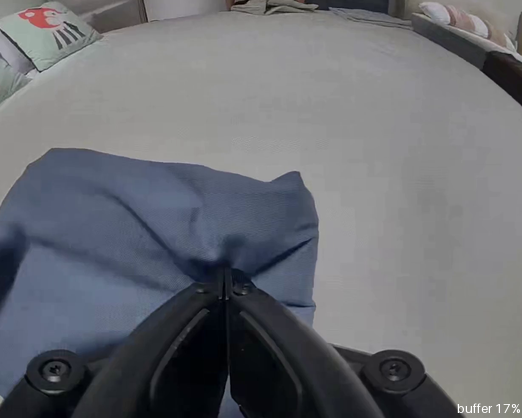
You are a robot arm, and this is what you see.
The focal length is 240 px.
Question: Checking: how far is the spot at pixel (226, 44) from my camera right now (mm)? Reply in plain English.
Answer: Relative to the camera, the spot at pixel (226, 44) sits at a depth of 433 millimeters.

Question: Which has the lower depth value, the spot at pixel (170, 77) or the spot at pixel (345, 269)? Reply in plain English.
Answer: Measured from the camera, the closer of the spot at pixel (170, 77) and the spot at pixel (345, 269) is the spot at pixel (345, 269).

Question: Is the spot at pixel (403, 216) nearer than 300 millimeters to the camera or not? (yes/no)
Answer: Yes

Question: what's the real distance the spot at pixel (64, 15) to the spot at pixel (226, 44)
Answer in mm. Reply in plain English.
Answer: The estimated distance from the spot at pixel (226, 44) to the spot at pixel (64, 15) is 953 millimeters.

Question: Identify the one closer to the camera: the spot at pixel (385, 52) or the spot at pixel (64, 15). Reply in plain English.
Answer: From the camera's viewpoint, the closer of the spot at pixel (385, 52) and the spot at pixel (64, 15) is the spot at pixel (385, 52).

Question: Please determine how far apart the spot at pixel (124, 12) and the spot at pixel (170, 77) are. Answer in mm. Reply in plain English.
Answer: The real-world distance between the spot at pixel (124, 12) and the spot at pixel (170, 77) is approximately 2310 millimeters.

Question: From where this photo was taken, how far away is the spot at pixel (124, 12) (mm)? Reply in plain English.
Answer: Seen from the camera, the spot at pixel (124, 12) lies at a depth of 1505 millimeters.

